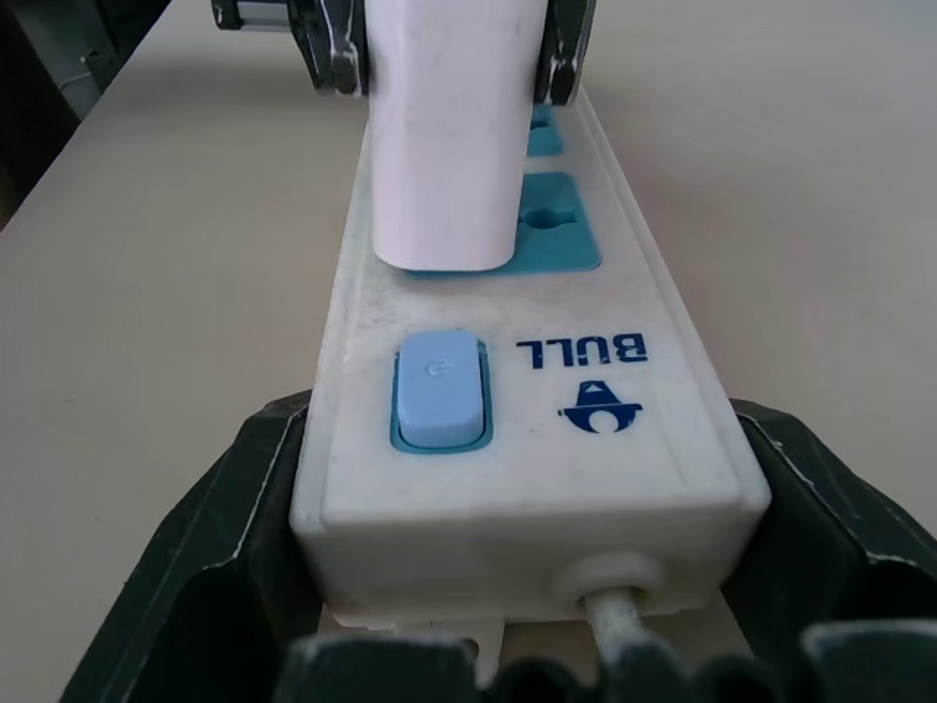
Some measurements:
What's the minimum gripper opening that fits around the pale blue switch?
11mm

